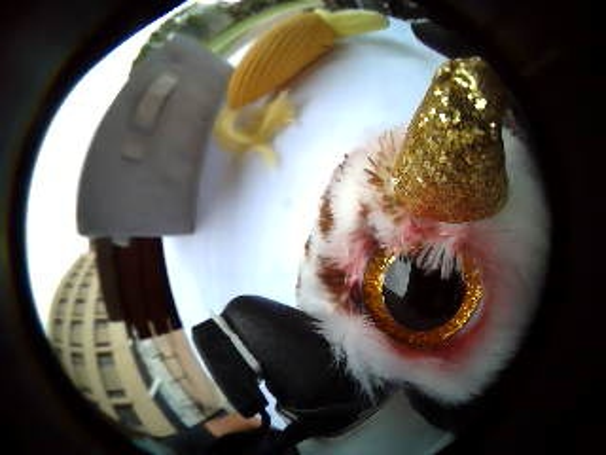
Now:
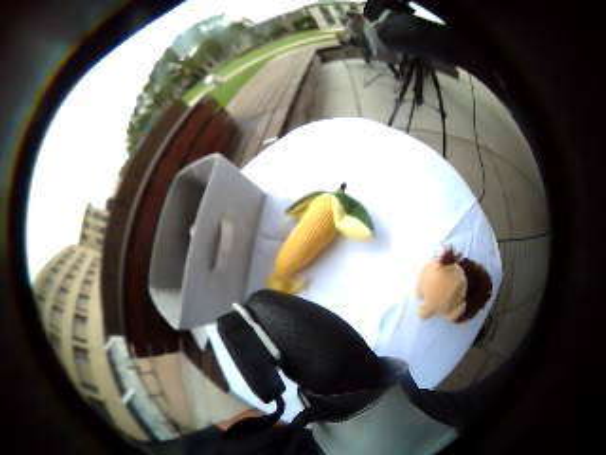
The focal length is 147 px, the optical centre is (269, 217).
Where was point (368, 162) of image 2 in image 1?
out of view
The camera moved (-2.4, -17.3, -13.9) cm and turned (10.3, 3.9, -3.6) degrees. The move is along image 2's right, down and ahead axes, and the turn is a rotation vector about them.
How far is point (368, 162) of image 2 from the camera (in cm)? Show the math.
In image 1: out of view, so can't triangulate
Depth by eye ≈ 27.2 cm
